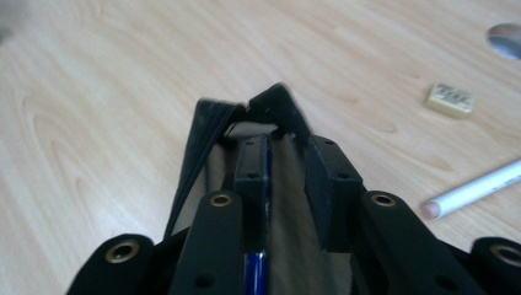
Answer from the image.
distance from camera to the small beige eraser at pixel column 450, row 98: 8.8 in
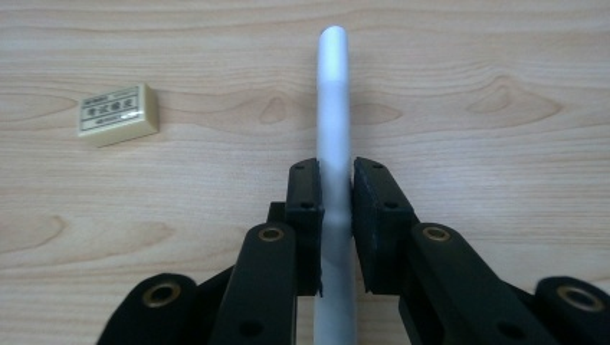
distance from camera to the eraser at pixel column 117, row 112: 5.6 in
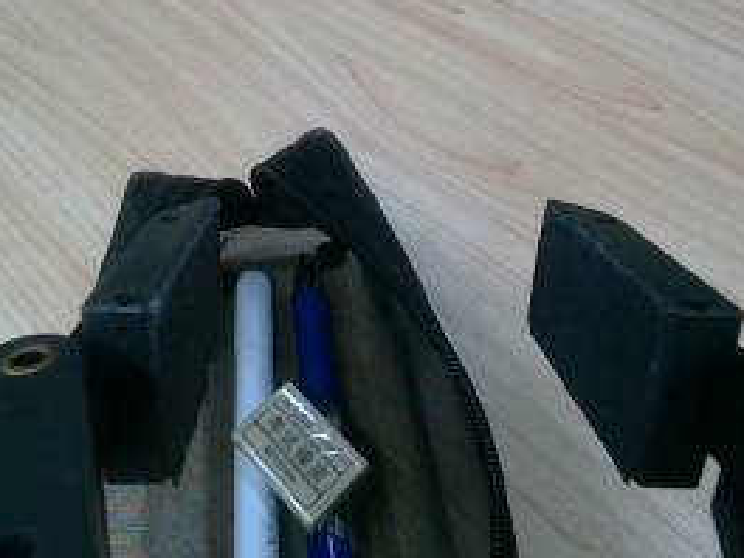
distance from camera to the white pen at pixel column 252, row 348: 7.8 in
